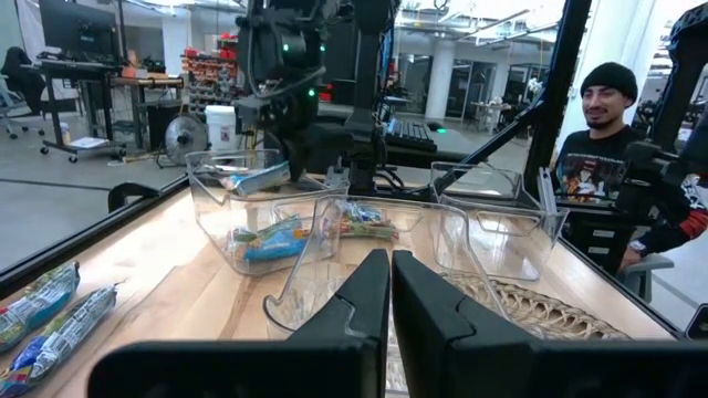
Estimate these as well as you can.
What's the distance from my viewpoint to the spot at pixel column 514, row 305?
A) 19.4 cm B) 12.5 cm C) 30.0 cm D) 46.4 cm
D
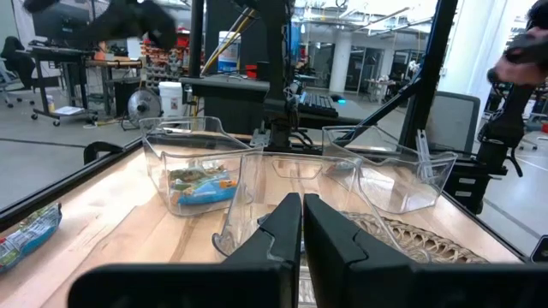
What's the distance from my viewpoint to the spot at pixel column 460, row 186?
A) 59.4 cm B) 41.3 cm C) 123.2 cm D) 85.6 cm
C
